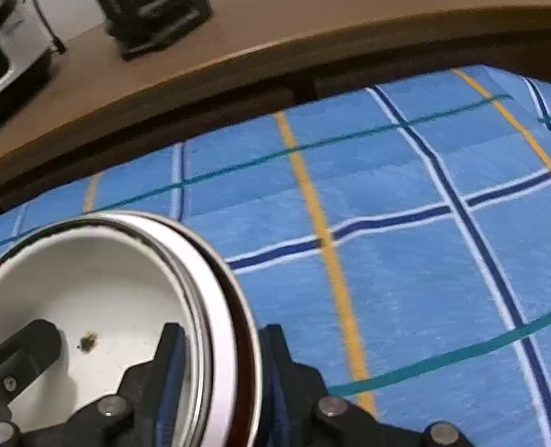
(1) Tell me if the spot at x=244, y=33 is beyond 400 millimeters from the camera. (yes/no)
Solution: no
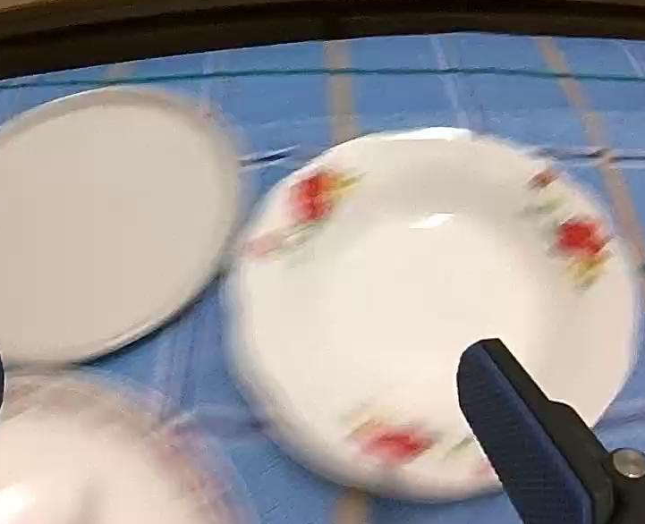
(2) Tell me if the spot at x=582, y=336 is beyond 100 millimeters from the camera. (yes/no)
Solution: yes
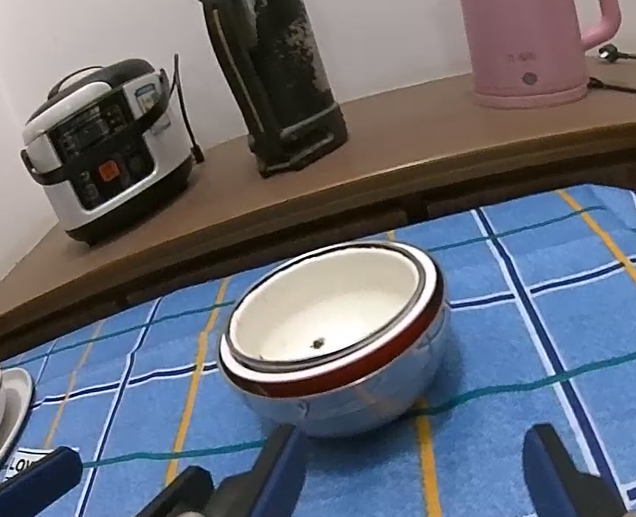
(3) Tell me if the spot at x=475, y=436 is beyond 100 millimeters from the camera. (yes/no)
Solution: yes
